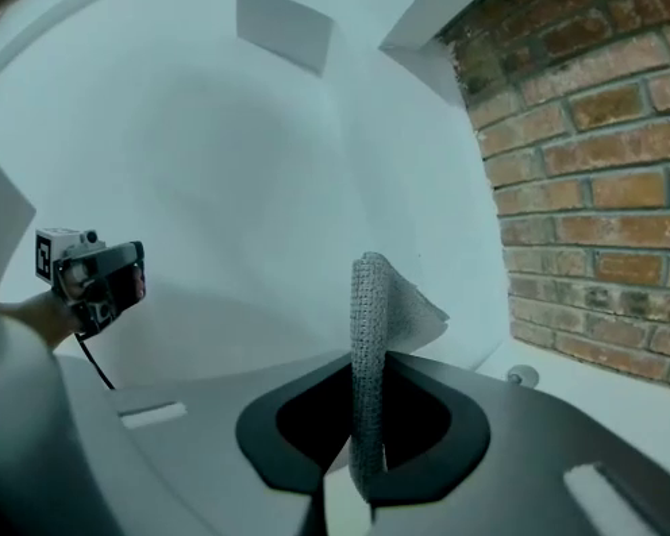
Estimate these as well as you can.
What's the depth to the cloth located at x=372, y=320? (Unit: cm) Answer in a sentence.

It's 8.5 centimetres away.

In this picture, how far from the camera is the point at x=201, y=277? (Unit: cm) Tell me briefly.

36.5 centimetres or so.

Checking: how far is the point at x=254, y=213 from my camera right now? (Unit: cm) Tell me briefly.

Somewhere near 37.4 centimetres.

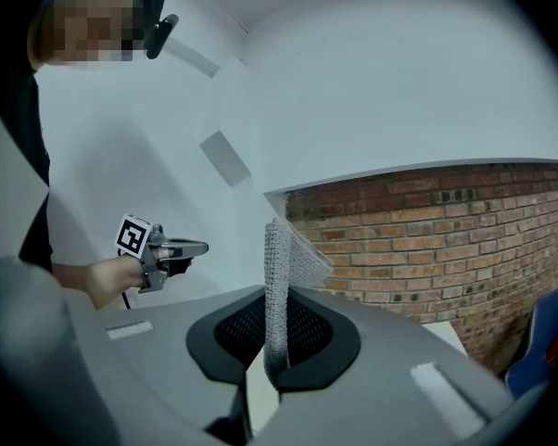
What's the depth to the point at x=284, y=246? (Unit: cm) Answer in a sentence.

It's 9.1 centimetres away.

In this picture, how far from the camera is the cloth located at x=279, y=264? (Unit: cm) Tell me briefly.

8.9 centimetres or so.

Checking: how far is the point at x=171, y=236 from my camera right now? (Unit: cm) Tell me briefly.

Somewhere near 40.6 centimetres.

